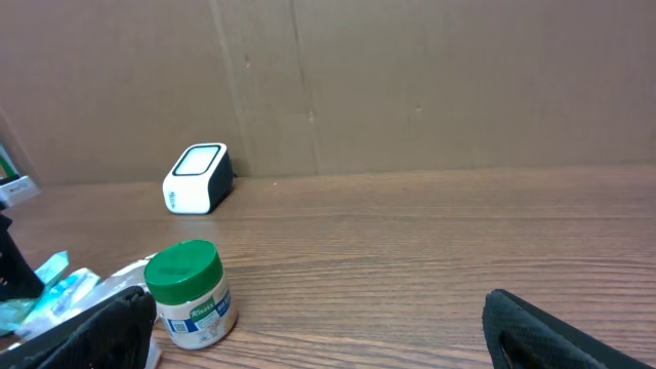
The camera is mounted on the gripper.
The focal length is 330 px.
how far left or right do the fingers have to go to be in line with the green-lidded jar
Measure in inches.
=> 5 inches to the left
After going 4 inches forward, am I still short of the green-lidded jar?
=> Yes
